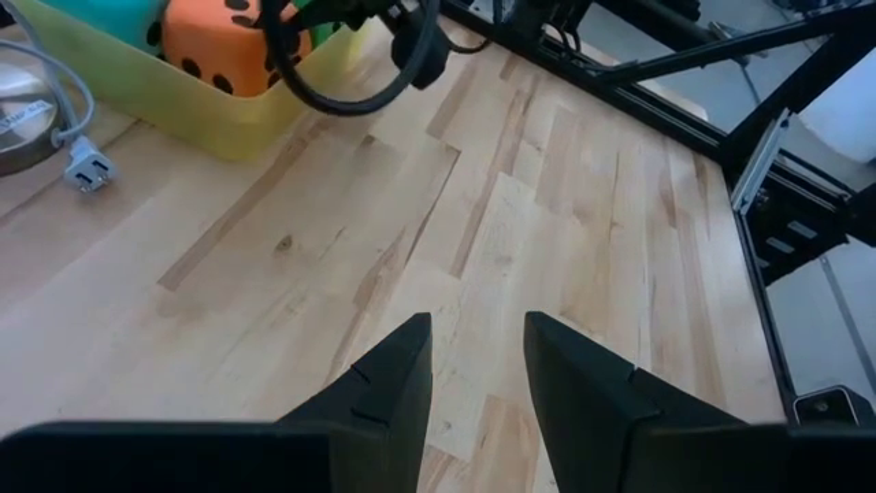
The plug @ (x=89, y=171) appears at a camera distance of 0.275 m.
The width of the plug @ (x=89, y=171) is 0.029 m.
